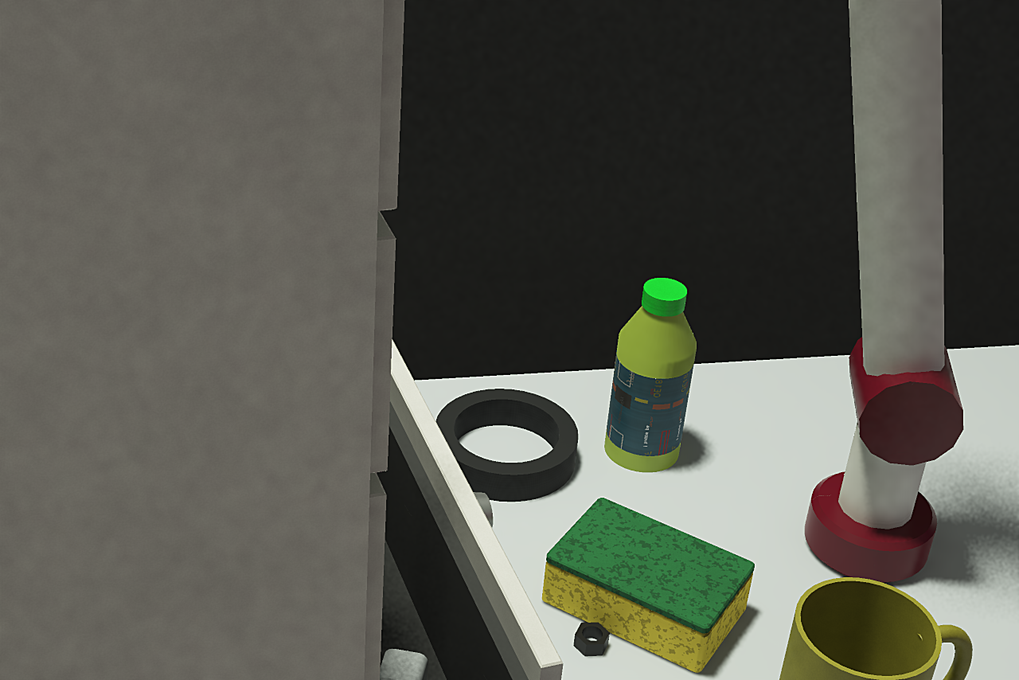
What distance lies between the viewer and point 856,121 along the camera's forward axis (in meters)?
0.888

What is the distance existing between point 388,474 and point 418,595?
82mm

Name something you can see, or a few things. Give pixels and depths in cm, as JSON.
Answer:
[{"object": "sponge", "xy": [648, 583], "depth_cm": 95.3}]

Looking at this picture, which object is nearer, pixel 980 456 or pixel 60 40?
pixel 60 40

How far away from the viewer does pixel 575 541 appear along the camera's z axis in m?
0.981

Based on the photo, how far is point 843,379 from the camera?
1.232 m

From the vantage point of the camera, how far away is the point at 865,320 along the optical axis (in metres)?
0.955

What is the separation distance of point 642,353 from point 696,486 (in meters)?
0.112

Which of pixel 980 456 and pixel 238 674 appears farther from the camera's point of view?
pixel 980 456

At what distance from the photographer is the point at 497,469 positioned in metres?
1.063

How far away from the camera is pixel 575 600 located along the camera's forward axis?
97.1 cm

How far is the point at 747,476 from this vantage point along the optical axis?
111.6cm

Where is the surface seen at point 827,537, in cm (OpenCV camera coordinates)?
(21.2, 13.2, 102.6)

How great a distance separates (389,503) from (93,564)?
380 millimetres

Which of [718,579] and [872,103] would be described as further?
[718,579]

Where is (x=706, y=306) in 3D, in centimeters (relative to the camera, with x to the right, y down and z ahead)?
(18.3, -3.1, 142.5)

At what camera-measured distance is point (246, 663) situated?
2.225 ft

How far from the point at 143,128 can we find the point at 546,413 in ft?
2.067
